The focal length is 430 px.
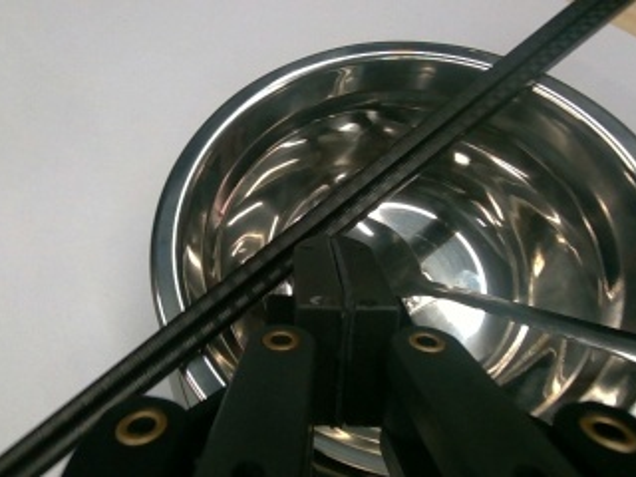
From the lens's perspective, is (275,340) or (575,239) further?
(575,239)

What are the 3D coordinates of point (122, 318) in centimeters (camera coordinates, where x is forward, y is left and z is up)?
(15.6, 7.3, -3.0)

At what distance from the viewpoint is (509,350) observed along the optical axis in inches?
4.99

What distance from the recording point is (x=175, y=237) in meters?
0.114

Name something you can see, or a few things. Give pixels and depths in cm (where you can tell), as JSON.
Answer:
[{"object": "long thin black rod", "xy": [382, 183], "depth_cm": 10.9}, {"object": "slim metal utensil handle", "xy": [561, 328]}, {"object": "polished round steel bowl", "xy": [193, 187], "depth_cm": 12.4}]

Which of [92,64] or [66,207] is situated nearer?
[66,207]

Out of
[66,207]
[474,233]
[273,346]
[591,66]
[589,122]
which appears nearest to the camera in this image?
[273,346]

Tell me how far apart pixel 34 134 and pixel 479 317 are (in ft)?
0.697

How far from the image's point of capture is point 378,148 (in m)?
0.160

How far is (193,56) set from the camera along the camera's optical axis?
22.4 centimetres

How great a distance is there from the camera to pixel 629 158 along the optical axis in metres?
0.125

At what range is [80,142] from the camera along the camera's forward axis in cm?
19.7

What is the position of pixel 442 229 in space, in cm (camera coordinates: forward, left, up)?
(16.1, -4.5, 0.3)

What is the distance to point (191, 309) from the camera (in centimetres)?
9.0

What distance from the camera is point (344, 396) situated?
7.8cm

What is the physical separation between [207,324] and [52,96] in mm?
192

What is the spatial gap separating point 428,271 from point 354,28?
149 mm

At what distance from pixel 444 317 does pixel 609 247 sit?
0.160ft
